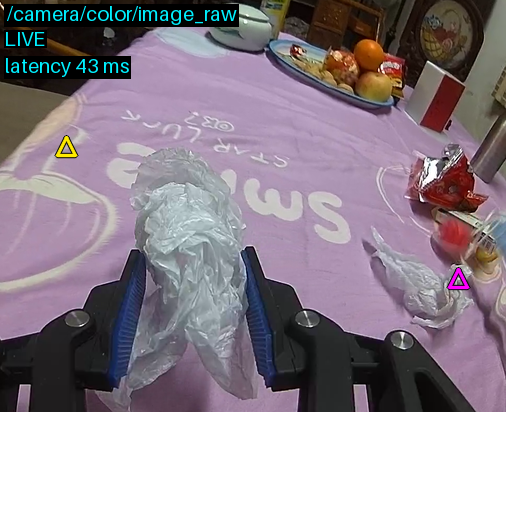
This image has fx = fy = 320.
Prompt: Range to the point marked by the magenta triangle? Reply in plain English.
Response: Approximately 0.229 m.

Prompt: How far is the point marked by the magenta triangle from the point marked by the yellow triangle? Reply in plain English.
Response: About 0.353 m apart.

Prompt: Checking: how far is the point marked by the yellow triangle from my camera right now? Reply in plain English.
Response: It's about 0.233 m away.

